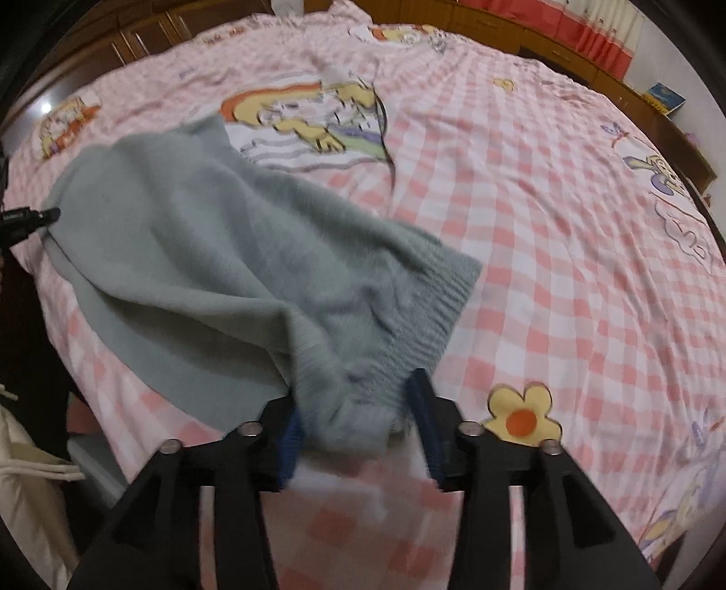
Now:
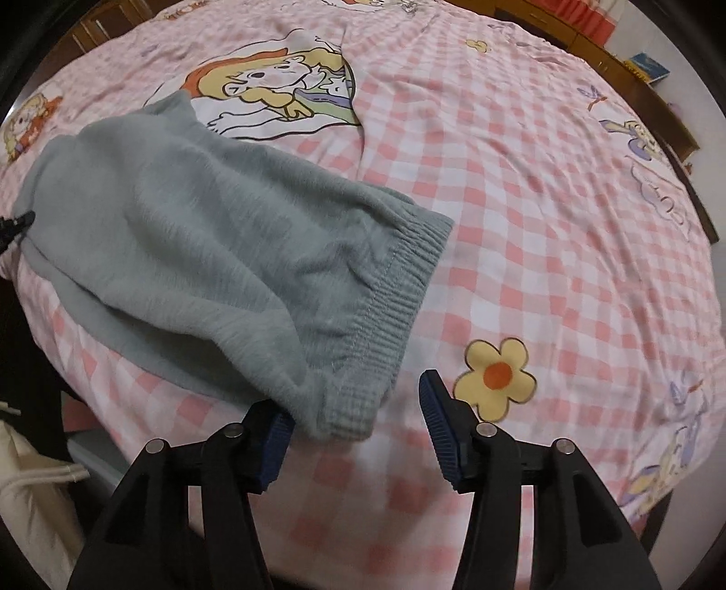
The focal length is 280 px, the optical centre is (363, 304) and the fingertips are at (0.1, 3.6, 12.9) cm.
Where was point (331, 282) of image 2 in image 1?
[354, 325]
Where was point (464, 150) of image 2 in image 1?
[494, 190]
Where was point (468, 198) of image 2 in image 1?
[497, 238]
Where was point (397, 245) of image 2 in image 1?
[422, 290]
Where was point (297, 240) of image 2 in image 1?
[322, 277]
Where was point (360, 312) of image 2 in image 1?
[379, 358]
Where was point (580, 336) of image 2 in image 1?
[605, 380]
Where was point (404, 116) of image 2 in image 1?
[434, 154]
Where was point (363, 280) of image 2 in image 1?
[386, 325]
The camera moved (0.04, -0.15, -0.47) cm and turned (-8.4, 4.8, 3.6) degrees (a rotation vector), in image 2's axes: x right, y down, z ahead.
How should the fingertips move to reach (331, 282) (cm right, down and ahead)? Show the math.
Match in image 1: (354, 325)
Lens distortion: small
With the camera's turn undone = (354, 325) rotated by (8.4, -4.8, -3.6) degrees = (330, 285)
Shift in y = 285 - 282 = 3 px, too small to triangulate
Depth by eye ≈ 13.9 cm
Right of the camera = (x - centre x) · depth / focal length = (331 - 363) · 13.9 / 280 = -1.6 cm
Down from the camera = (y - centre y) · depth / focal length = (282 - 304) · 13.9 / 280 = -1.1 cm
From the fingertips = (right, down, depth) - fingertips = (-1.6, -1.1, 13.9) - (0.1, 3.6, 12.9) = (-1.7, -4.7, 1.0) cm
Is that point where the fingertips would close? no
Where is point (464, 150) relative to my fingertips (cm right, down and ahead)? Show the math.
Match in image 1: (494, 190)
Lens distortion: too large to triangulate
Depth by eye ≈ 19.8 cm
Right of the camera ≈ 8.5 cm
Down from the camera ≈ -12.9 cm
From the fingertips = (right, down, depth) - fingertips = (8.5, -12.9, 19.8) - (0.1, 3.6, 12.9) = (8.4, -16.5, 6.9) cm
Is that point where the fingertips would close? no
